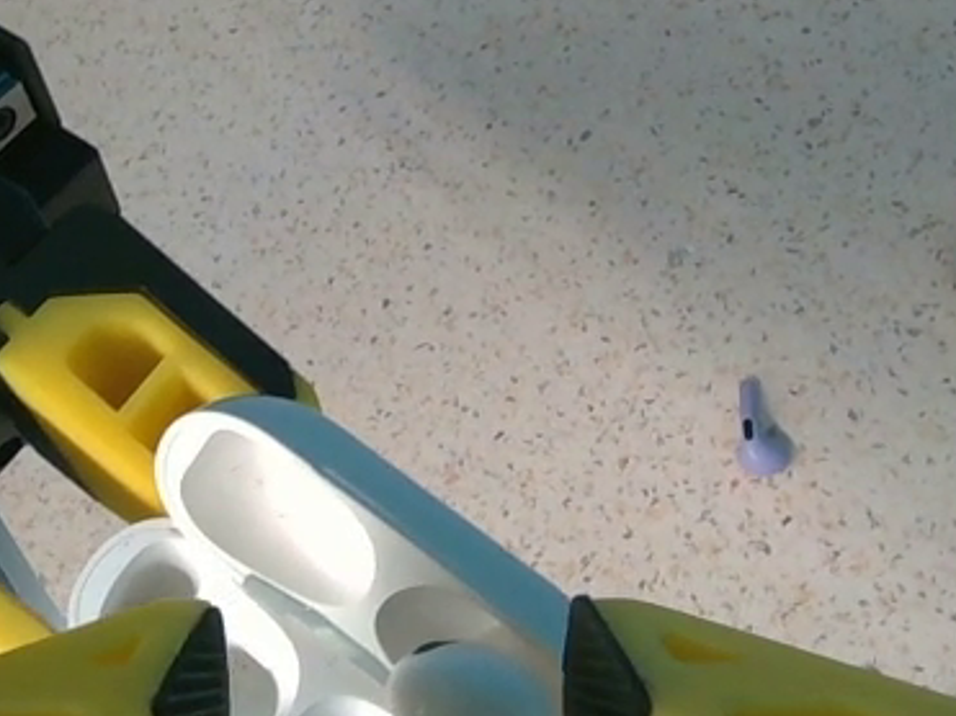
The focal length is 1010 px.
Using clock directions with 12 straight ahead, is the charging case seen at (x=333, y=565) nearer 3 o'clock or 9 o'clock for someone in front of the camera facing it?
3 o'clock
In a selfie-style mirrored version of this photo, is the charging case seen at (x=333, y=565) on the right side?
yes
